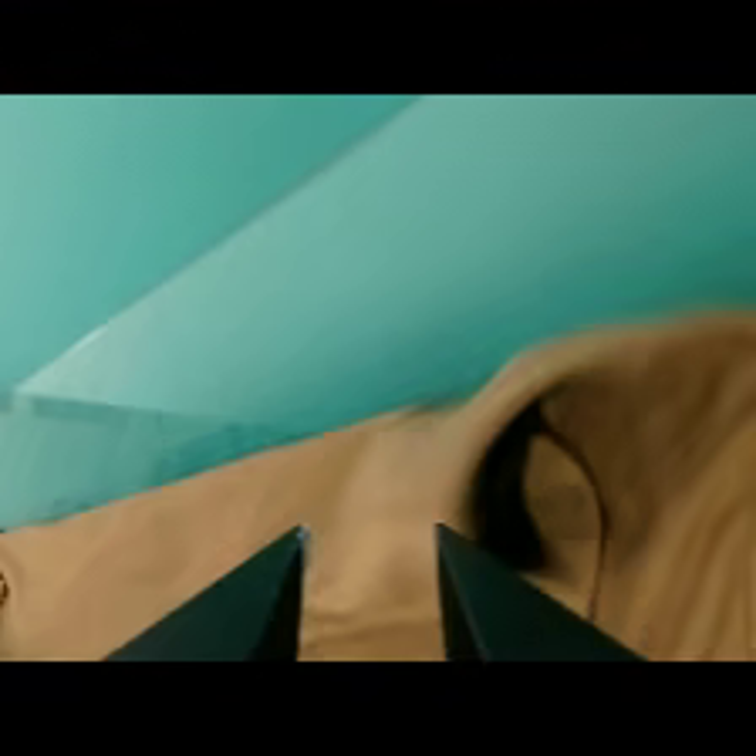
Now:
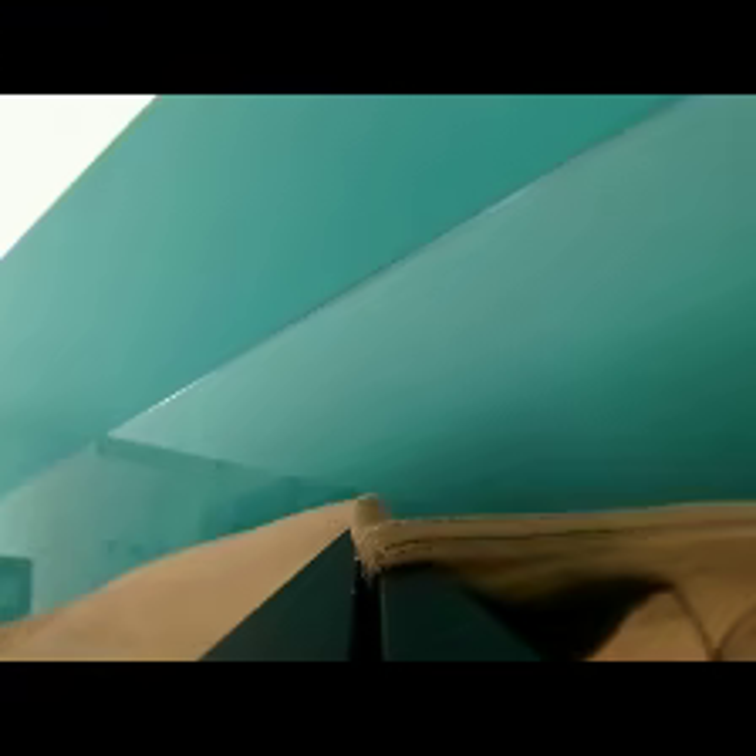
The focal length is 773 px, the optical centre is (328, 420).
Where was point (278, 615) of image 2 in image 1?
on the gripper
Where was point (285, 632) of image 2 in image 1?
on the gripper
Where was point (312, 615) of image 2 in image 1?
on the gripper
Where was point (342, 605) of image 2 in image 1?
on the gripper
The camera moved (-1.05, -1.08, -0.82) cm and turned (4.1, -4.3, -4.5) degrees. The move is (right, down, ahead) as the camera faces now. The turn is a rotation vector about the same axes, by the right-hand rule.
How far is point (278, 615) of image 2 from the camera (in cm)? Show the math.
Match in image 1: it moves with the camera, so can't triangulate
Estimated depth: about 14.2 cm
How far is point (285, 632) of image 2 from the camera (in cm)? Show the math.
Match in image 1: it moves with the camera, so can't triangulate
Estimated depth: about 13.5 cm
